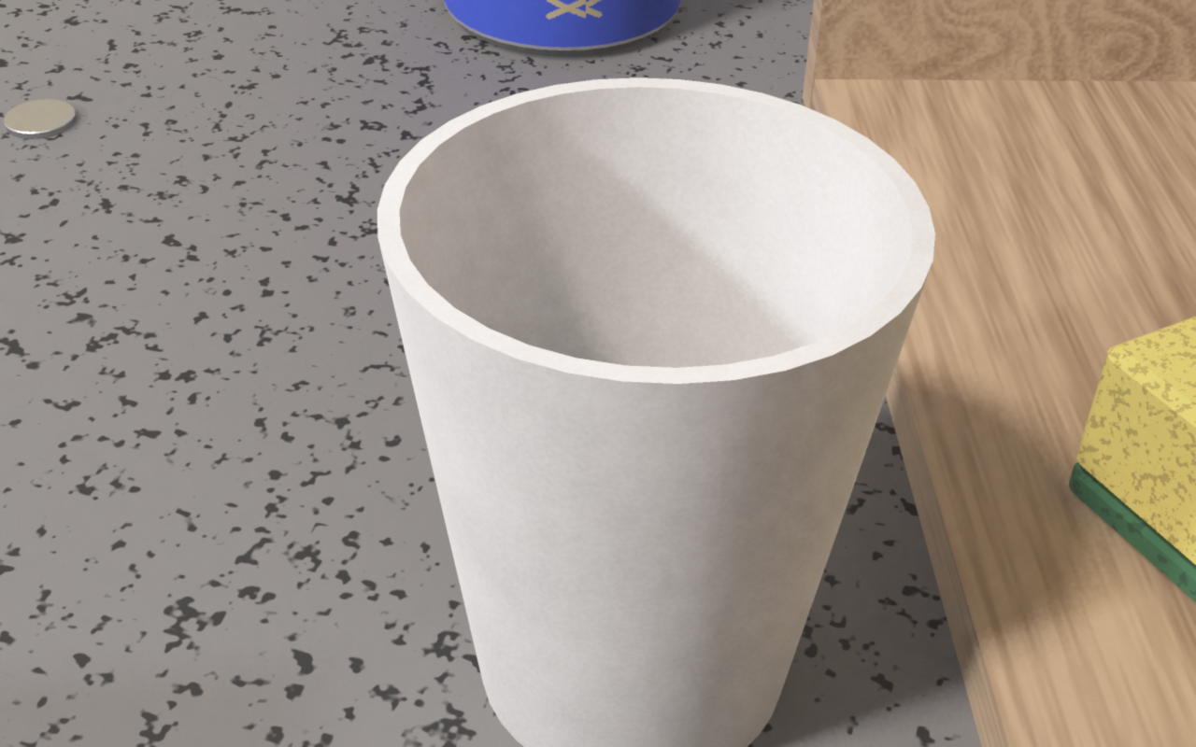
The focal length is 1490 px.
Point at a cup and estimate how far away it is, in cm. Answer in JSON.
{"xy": [643, 479], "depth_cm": 18.9}
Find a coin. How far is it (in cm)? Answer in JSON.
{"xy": [39, 119], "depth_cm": 40.5}
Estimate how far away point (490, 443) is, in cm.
19.4
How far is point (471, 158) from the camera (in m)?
0.225
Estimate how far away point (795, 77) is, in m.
0.437
